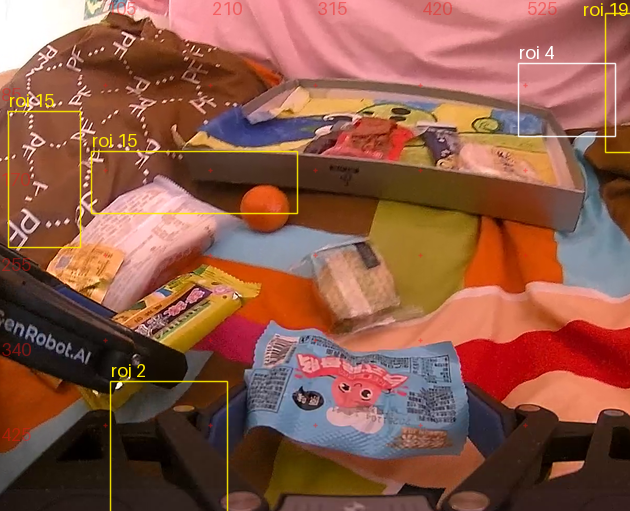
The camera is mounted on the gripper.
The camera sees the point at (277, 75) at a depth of 51.4 centimeters.
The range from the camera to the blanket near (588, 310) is 18.9 centimeters.
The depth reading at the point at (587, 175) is 29.9 centimeters.
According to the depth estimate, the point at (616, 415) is 6.9 centimeters from the camera.
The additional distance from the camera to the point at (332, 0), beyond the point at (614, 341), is 32.2 centimeters.
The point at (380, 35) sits 47.6 centimeters from the camera.
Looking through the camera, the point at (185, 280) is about 21.5 centimeters away.
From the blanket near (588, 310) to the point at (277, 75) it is 48.6 centimeters.
